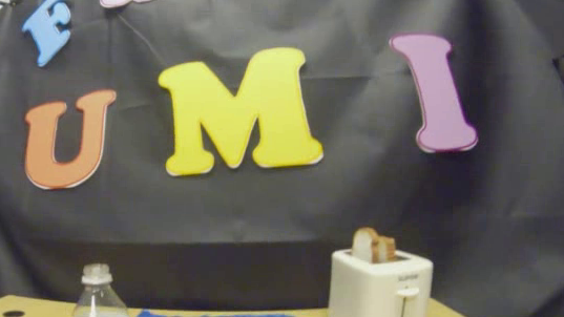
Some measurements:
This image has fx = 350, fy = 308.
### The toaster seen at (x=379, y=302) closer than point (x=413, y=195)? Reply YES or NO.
YES

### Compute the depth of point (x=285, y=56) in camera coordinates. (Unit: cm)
76.1

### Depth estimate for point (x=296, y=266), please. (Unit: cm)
65.8

